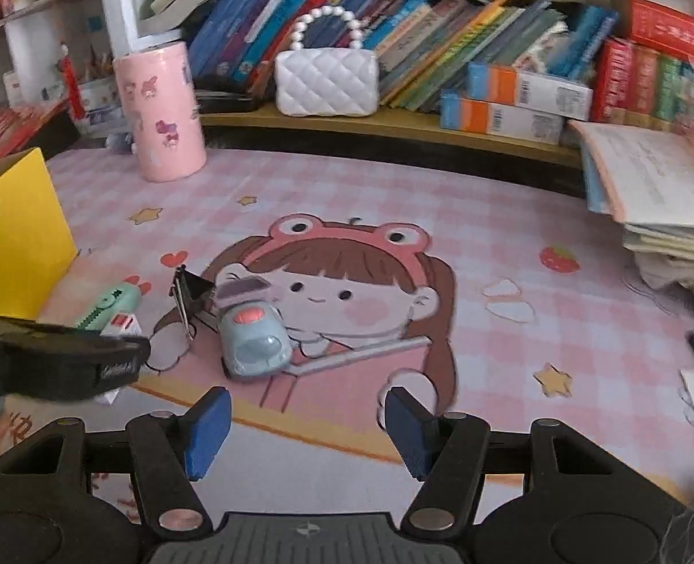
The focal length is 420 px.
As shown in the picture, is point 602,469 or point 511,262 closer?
point 602,469

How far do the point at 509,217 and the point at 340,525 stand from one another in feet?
1.275

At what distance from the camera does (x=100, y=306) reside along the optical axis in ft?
0.899

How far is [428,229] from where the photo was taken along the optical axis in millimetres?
376

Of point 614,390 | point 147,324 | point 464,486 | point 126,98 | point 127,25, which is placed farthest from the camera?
point 127,25

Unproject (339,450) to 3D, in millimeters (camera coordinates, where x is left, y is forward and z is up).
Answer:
(3, 212, -88)

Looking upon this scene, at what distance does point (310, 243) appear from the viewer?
0.362 metres

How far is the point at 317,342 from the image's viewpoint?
10.75 inches

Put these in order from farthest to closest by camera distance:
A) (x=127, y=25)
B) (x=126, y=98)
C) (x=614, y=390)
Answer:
(x=127, y=25) > (x=126, y=98) > (x=614, y=390)

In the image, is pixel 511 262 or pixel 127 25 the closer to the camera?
pixel 511 262

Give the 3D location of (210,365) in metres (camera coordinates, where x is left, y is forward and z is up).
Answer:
(0.086, 0.257, -0.053)

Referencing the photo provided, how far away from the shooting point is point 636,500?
53 mm

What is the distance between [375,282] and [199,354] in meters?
0.138

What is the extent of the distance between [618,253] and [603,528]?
1.242 feet

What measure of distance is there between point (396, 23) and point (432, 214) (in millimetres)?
264

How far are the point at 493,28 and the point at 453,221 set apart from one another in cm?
26.6

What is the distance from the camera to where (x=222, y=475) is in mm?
199

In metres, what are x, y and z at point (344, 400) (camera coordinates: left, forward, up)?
(0.001, 0.238, -0.068)

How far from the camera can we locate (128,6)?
45.0cm

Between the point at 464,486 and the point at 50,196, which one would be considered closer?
the point at 464,486

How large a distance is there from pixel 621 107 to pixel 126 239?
24.11 inches

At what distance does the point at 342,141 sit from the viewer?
534 millimetres

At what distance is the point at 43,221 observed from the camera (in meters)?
0.299
